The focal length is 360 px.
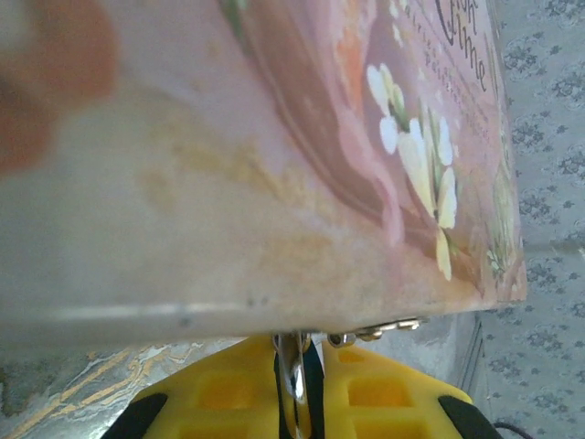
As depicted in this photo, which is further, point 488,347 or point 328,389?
point 488,347

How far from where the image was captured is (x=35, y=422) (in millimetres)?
86

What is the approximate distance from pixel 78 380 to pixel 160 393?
0.157 feet

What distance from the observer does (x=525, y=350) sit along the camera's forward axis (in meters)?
0.626

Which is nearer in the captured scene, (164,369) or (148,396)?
(148,396)

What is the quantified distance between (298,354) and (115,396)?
0.067 metres

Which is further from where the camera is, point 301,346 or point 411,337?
point 411,337

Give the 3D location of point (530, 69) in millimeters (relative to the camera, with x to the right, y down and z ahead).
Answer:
(359, -232, 544)

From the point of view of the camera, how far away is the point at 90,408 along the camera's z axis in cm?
9.6

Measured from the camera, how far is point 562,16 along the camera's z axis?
51.3cm

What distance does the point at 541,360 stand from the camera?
2.022 ft

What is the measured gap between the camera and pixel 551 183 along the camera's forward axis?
0.559 m

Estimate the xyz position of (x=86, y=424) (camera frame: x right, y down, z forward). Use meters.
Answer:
(-0.056, 0.055, 0.095)

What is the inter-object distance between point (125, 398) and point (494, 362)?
725 mm

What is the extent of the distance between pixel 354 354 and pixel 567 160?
62.6cm

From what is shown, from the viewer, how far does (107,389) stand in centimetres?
10.0

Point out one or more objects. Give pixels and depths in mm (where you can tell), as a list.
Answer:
- padlock [292,370]: 67 mm
- short beaded metal link [375,330]

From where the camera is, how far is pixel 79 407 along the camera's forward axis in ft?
0.308
